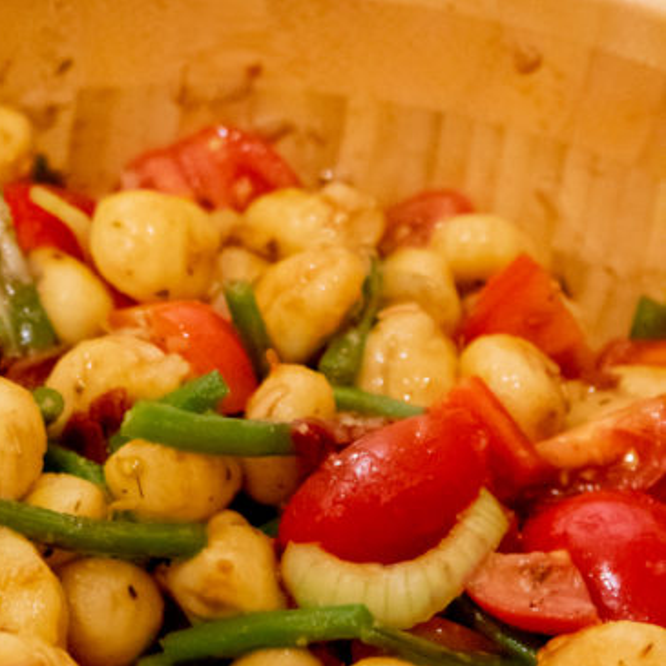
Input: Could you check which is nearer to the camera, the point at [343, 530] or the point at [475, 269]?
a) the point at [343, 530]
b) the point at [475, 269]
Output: a
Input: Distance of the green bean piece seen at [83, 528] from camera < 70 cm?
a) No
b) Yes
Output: b
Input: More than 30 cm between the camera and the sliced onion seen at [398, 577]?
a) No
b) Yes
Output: b
